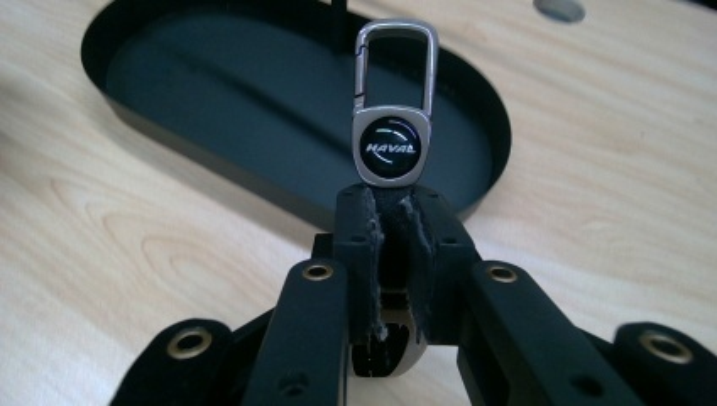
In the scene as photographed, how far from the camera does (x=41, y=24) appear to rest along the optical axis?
288 mm

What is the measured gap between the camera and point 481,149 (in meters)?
0.254

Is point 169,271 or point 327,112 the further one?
point 327,112

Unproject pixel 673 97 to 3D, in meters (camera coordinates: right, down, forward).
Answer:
(0.256, -0.086, 0.296)

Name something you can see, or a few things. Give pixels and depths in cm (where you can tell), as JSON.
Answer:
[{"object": "silver key ring", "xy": [389, 127]}, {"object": "black oval tray", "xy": [134, 119], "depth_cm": 22.4}]

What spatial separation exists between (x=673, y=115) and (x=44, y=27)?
496mm

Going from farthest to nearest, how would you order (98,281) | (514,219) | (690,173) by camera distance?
(690,173)
(514,219)
(98,281)

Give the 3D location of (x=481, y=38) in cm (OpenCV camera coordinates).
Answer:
(10.7, -14.3, 31.8)

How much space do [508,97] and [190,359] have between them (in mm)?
288

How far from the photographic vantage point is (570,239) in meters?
0.223

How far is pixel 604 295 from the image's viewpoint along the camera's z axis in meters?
0.206

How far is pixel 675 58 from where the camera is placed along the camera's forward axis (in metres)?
0.322

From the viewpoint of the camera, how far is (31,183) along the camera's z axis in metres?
0.220

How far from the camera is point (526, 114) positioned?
0.904ft

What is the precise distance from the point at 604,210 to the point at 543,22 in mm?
198

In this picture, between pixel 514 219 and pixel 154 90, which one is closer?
pixel 514 219

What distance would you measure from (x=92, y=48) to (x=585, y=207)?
1.134ft

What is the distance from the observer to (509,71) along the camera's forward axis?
0.299 meters
